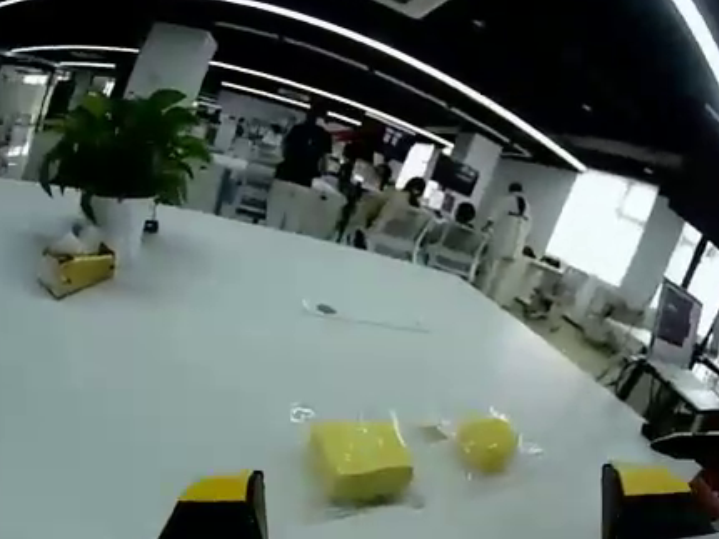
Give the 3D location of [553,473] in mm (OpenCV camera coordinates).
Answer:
(256, 279, 372)

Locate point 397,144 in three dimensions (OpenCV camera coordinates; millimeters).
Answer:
(371, -1371, 3693)

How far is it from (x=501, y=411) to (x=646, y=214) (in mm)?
5248

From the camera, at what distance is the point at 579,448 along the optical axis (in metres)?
0.44

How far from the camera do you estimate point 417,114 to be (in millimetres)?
6468

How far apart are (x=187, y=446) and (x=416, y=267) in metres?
1.12

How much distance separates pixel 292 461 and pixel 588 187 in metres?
6.17

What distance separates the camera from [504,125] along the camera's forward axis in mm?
5586

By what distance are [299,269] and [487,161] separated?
20.626 feet

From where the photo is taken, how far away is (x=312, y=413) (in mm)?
395

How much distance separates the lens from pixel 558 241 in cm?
520.1

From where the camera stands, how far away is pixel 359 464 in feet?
0.92

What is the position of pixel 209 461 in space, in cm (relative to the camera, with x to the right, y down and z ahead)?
(-15.0, 17.0, 27.6)

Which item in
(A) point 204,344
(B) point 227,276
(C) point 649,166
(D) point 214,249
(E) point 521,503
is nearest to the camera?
(E) point 521,503

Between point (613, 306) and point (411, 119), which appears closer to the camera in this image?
point (613, 306)

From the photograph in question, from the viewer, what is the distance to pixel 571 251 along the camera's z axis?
16.158 ft

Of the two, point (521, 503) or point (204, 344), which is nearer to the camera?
point (521, 503)

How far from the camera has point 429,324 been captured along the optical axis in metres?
0.79

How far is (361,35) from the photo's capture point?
367.3 centimetres

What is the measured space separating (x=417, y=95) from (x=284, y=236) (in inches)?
222.07

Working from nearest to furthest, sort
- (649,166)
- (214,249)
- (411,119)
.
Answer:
(214,249)
(649,166)
(411,119)

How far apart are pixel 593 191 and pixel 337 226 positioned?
13.863ft
